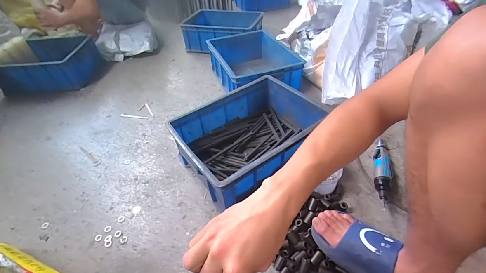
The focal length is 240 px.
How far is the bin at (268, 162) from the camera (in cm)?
71.6
